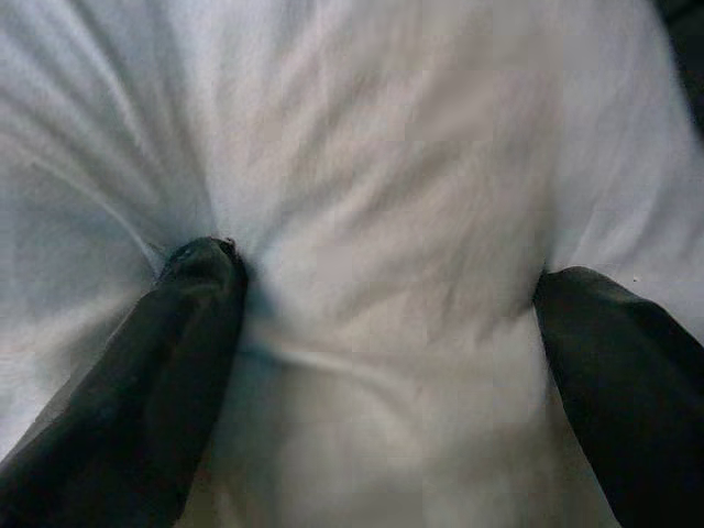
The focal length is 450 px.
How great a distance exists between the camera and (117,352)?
0.060m

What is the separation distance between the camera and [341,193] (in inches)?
3.31

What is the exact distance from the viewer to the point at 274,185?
8.5cm

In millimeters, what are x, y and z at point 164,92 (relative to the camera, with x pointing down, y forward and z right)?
(-30, 80, -34)

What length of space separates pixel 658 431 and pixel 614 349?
0.045ft

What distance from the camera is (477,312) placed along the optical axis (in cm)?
9.1

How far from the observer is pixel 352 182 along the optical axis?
8.3 centimetres

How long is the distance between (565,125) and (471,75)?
0.025 m

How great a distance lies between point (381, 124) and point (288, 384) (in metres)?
0.052

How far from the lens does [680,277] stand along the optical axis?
103mm

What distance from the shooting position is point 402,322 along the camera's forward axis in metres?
0.089

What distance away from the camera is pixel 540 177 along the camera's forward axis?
9.1cm

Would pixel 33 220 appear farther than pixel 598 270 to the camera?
No

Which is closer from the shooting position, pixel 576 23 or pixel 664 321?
pixel 664 321

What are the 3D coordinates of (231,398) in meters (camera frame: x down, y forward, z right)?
(0.026, 0.086, -0.023)

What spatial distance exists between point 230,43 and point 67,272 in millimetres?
49

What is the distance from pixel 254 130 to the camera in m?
0.082

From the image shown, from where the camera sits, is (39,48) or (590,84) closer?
(39,48)

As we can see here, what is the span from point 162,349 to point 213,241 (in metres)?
0.028

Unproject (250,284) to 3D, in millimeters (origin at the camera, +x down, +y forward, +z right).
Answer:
(5, 89, -20)

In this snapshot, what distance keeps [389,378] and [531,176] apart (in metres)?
0.050
